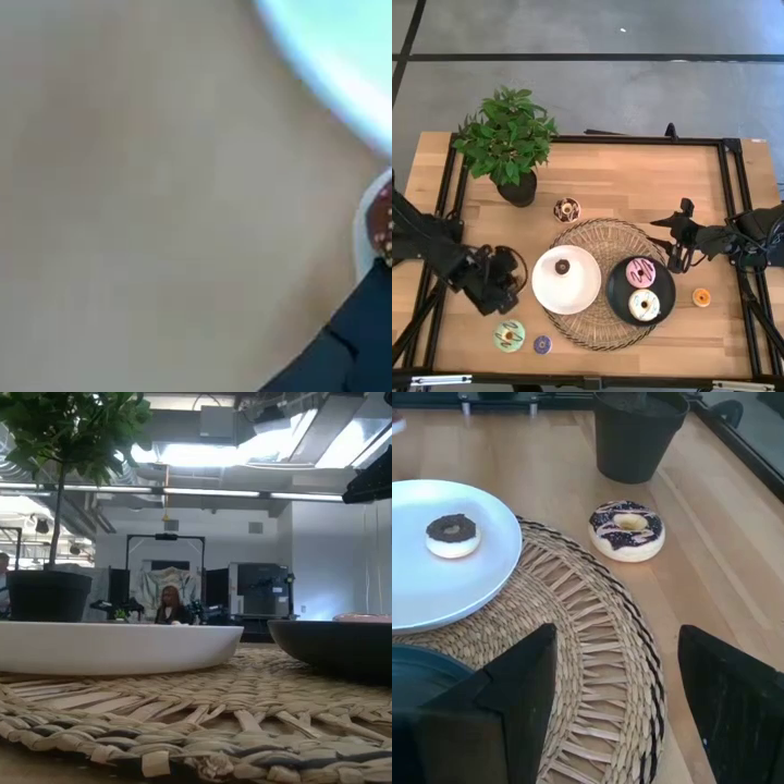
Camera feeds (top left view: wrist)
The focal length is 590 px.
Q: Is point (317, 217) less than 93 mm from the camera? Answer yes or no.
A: no
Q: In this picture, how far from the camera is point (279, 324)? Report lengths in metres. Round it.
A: Its depth is about 0.19 m.
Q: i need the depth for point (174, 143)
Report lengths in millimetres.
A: I'd estimate 193 mm.
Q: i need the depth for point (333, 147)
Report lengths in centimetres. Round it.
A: Point (333, 147) sits about 19 cm away.
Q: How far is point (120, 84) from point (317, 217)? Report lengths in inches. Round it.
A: About 3 in, straight-line.
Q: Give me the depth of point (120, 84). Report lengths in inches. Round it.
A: Roughly 8 in.
